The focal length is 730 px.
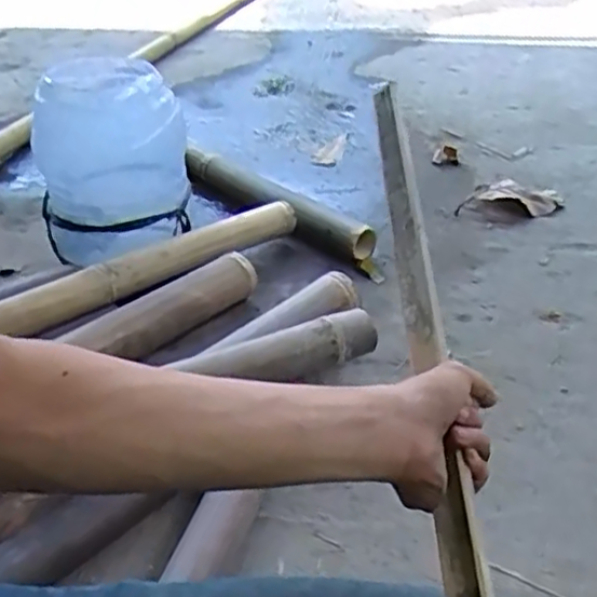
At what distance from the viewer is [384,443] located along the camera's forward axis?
0.436 meters

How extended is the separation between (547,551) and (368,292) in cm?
55.7

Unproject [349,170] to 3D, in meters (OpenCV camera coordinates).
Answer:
(0.111, -0.281, 1.582)

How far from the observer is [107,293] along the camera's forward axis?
1.104m

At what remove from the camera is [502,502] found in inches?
32.73

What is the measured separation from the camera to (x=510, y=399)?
0.960 meters

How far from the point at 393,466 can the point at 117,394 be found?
17.1 cm

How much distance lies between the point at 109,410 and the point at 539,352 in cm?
77.2

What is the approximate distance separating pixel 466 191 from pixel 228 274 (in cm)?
54.6

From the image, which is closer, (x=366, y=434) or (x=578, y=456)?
(x=366, y=434)

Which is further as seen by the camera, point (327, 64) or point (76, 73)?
point (327, 64)

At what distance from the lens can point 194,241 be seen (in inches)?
47.60

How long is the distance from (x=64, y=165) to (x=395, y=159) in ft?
2.241

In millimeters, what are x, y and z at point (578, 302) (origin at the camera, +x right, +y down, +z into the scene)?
(446, 7, 1150)

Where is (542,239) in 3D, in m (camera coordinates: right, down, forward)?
(0.438, -0.107, 1.295)

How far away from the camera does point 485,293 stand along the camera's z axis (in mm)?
1196

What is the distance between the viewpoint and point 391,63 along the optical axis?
2191 millimetres

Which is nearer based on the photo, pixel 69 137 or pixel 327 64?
pixel 69 137

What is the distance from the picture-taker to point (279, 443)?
1.434 ft

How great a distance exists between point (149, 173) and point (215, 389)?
3.170 ft

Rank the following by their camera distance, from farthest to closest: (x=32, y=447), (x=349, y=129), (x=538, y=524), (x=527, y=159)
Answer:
1. (x=349, y=129)
2. (x=527, y=159)
3. (x=538, y=524)
4. (x=32, y=447)

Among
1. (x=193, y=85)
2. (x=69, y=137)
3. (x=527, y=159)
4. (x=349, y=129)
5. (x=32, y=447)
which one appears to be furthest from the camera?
(x=193, y=85)

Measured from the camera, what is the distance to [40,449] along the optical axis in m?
0.424
